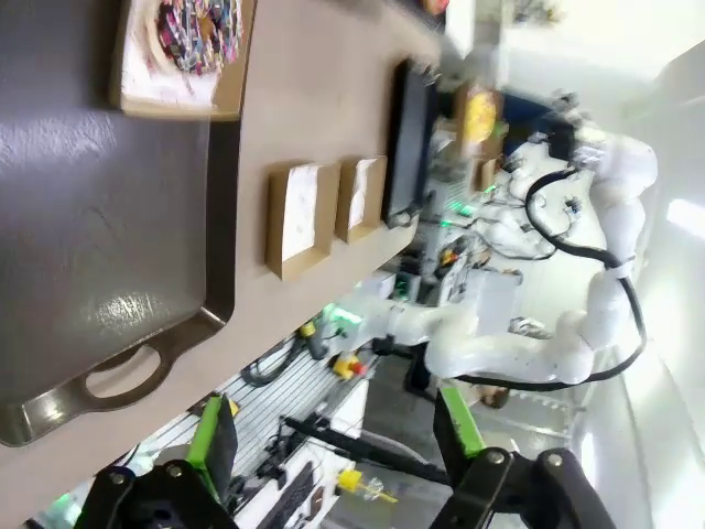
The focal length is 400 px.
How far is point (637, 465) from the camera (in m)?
2.027
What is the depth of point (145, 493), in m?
0.082
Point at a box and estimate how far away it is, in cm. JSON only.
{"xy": [278, 237], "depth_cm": 49.2}
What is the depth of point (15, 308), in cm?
21.6
